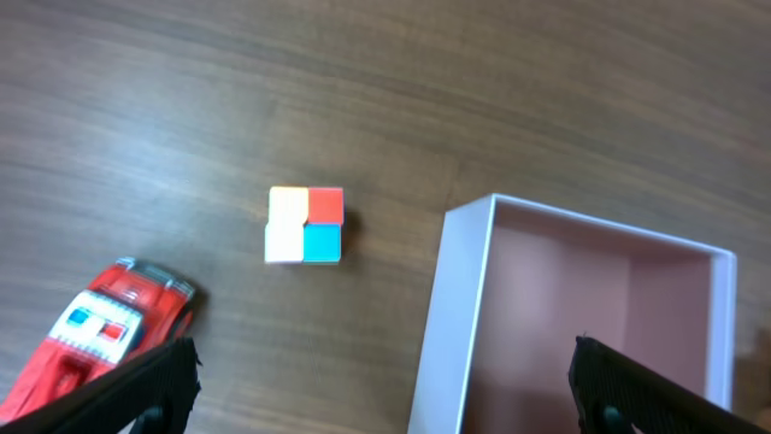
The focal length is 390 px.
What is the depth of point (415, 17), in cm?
35.5
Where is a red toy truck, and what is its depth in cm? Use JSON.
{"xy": [129, 314], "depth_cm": 24.0}
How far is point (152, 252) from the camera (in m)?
0.291
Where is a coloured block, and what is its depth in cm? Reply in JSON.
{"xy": [322, 234], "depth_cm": 26.5}
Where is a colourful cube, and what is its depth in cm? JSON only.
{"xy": [306, 209], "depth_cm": 26.4}
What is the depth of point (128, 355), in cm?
23.6
